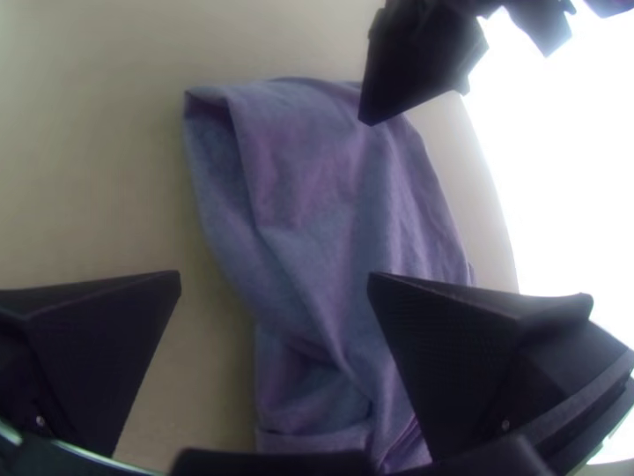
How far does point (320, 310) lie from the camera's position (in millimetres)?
125

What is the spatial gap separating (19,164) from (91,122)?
0.05 metres

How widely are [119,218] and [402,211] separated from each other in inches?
5.90

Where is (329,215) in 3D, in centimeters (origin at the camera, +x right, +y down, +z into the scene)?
(0.6, -1.1, 14.4)

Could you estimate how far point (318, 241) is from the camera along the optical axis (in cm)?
13.6

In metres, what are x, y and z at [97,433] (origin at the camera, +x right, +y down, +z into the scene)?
(-0.053, 0.054, 0.051)

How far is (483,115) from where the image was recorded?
422mm

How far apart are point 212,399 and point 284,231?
96mm

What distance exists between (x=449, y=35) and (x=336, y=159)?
0.09 meters

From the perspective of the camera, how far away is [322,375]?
0.14 m

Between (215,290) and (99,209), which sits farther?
(215,290)

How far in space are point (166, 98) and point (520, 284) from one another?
0.53 meters

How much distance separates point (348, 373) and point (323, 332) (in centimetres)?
2.5

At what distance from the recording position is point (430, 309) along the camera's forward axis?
7.3cm

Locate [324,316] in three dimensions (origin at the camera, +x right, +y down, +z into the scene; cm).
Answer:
(0.4, 3.3, 12.5)

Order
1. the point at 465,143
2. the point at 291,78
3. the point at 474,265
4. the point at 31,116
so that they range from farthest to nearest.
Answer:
1. the point at 465,143
2. the point at 474,265
3. the point at 291,78
4. the point at 31,116

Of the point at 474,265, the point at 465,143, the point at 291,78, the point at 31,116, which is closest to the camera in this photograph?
the point at 31,116

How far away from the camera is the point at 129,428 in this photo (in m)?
0.11

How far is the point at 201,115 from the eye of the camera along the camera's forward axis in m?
0.15

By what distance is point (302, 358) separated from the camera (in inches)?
5.56

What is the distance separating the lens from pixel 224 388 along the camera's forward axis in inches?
5.50

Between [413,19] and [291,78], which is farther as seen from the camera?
[291,78]

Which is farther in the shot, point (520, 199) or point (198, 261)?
point (520, 199)
